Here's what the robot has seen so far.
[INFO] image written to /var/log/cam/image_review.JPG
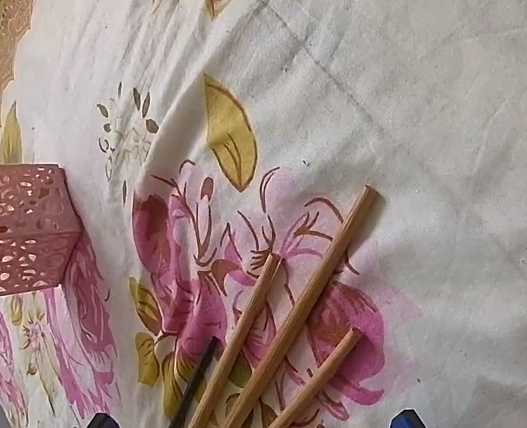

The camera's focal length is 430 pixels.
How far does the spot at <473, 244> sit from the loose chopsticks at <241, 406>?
They're about 10.9cm apart.
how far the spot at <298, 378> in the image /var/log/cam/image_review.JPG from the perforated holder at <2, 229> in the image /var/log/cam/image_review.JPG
~20.0cm
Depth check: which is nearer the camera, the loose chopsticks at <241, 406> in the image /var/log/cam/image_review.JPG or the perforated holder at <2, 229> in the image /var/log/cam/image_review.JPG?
The loose chopsticks sits closer.
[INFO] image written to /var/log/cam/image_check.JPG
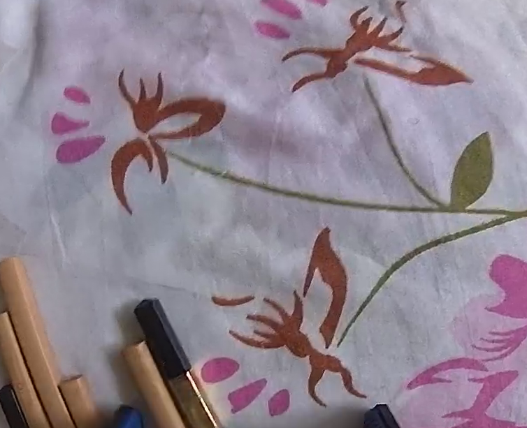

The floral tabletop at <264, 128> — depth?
Approximately 11.5cm.
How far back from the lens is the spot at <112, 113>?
Roughly 11.4cm from the viewpoint.
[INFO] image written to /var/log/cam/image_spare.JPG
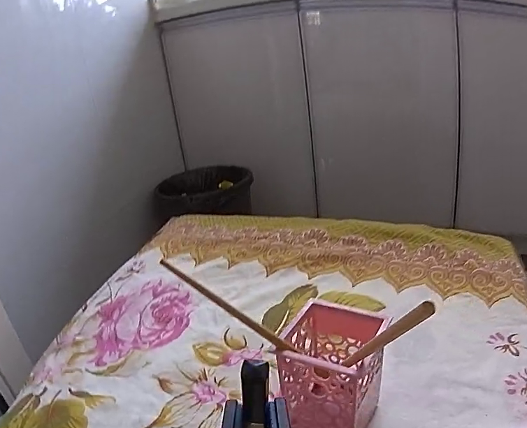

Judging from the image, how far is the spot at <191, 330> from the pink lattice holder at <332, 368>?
Around 25.6cm.
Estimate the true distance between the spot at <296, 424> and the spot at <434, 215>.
Close to 95.5cm.
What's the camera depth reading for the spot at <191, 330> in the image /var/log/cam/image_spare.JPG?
Maybe 50.1cm.
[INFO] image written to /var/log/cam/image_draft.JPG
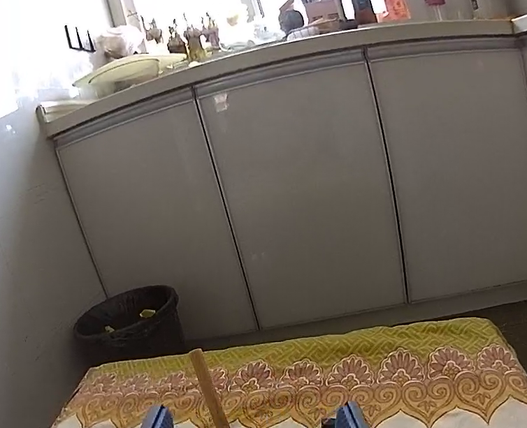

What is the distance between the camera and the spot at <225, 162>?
The camera is 101.0cm from the spot at <225, 162>.
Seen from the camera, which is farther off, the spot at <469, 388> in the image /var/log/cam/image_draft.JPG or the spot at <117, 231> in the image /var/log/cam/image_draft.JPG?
The spot at <117, 231> in the image /var/log/cam/image_draft.JPG, I'd say.
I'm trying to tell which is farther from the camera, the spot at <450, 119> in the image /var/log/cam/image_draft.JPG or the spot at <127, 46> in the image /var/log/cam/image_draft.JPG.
It's the spot at <127, 46> in the image /var/log/cam/image_draft.JPG.
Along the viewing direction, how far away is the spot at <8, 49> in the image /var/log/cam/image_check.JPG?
11.4cm from the camera.
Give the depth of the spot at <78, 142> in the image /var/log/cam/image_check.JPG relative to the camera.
Close to 11.3cm.
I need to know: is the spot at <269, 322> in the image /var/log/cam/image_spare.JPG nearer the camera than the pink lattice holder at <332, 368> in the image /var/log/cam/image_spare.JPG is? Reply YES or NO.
NO
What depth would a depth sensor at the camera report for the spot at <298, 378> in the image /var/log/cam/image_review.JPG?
It's about 14.5cm away.
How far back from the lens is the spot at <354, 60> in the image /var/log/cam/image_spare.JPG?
Around 105.3cm.
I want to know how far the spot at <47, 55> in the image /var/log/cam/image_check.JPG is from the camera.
Maybe 11.4cm.
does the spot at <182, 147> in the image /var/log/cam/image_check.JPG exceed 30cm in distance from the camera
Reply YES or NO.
NO
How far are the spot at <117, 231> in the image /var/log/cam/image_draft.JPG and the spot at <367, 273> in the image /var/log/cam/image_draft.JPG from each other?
My estimate is 64.7cm.
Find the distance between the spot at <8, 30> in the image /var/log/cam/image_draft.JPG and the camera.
Roughly 90.7cm.
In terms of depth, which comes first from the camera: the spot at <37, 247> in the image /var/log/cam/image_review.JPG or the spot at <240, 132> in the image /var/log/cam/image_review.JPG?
That would be the spot at <240, 132> in the image /var/log/cam/image_review.JPG.
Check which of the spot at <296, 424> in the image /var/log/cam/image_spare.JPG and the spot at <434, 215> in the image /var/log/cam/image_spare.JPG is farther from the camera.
The spot at <434, 215> in the image /var/log/cam/image_spare.JPG, I'd say.
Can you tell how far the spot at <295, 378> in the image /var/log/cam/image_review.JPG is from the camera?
Roughly 14.6cm from the viewpoint.
